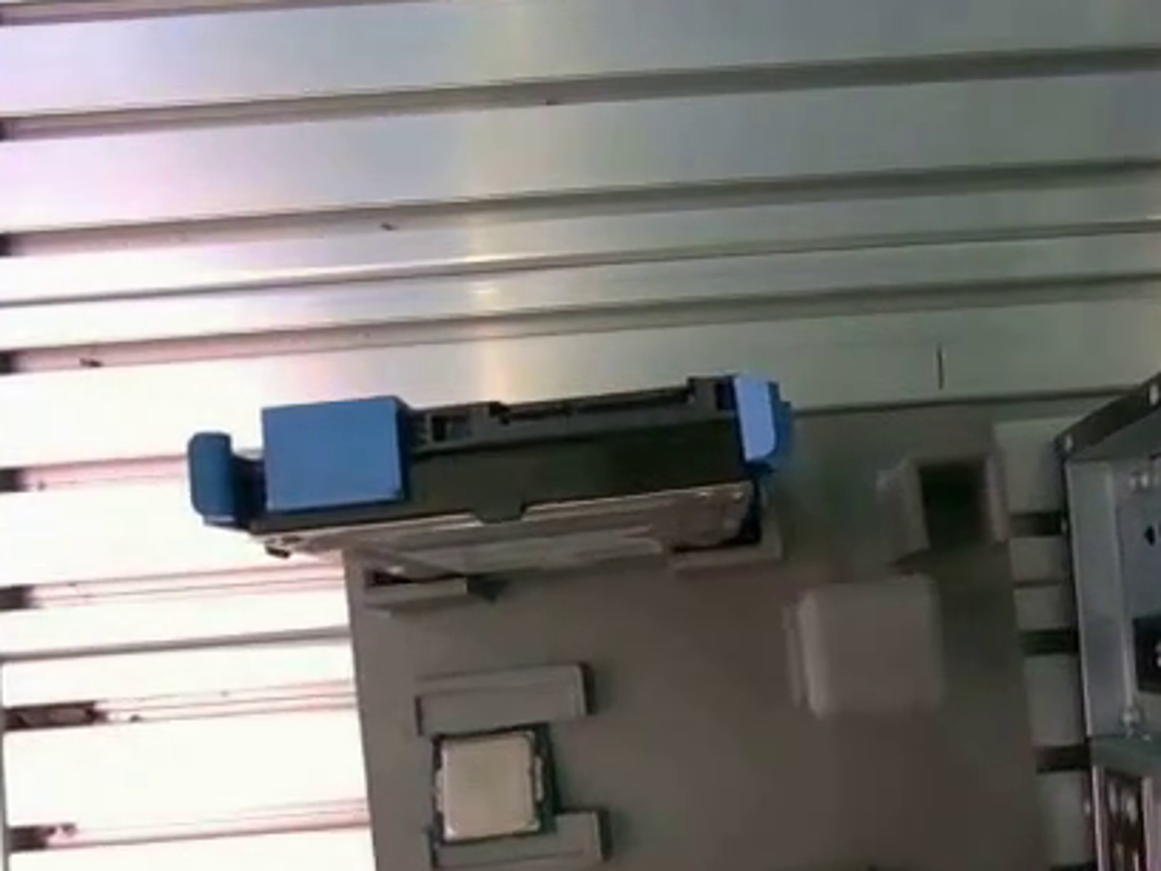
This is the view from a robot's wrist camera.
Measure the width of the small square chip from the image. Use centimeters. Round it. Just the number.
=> 3
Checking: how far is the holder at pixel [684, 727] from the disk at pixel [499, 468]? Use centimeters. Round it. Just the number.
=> 16
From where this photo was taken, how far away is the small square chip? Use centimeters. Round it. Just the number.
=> 36
